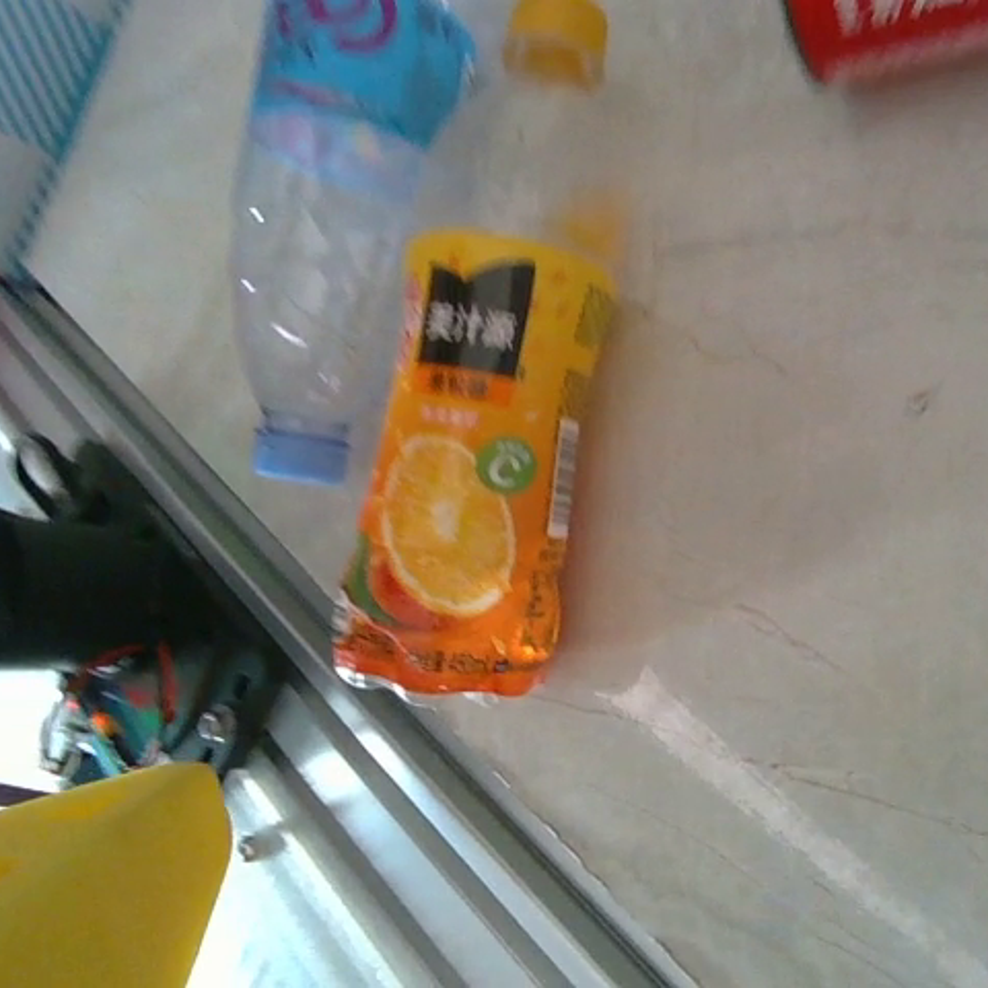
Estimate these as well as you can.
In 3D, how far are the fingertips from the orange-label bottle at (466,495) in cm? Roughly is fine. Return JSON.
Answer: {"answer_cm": 13}
